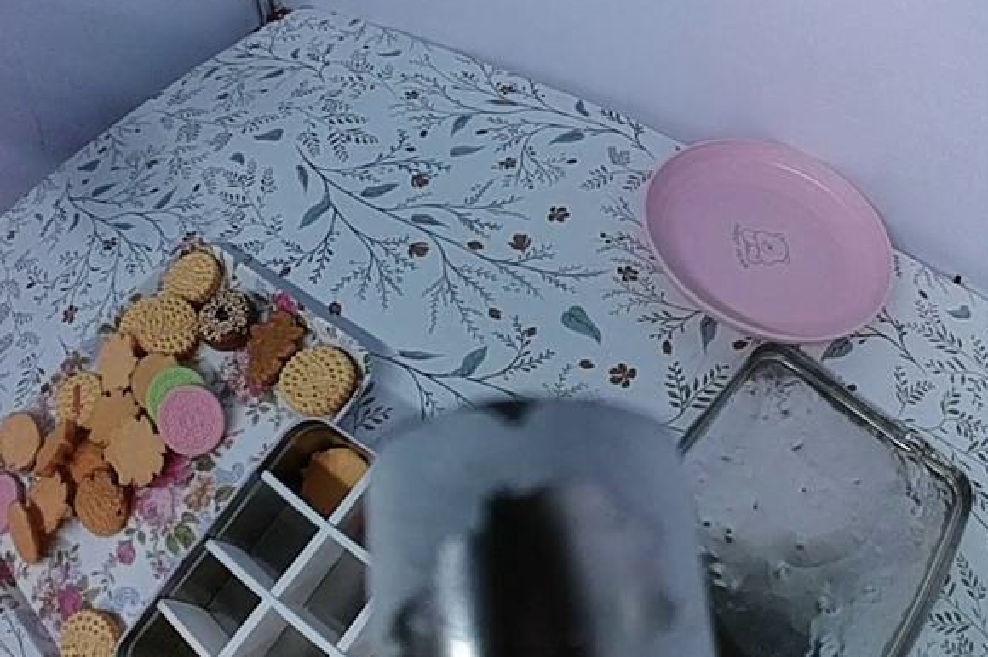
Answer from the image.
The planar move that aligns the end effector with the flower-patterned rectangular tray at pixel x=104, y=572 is 26.7 cm left and 18.1 cm down.
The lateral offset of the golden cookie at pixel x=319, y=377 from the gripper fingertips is 13.8 cm left.
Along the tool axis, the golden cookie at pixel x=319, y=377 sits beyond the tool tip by 21.0 cm.
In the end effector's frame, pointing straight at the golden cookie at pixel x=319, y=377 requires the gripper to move down.
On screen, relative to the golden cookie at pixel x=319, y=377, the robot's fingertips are lower.
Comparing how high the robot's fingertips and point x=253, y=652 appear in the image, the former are higher.
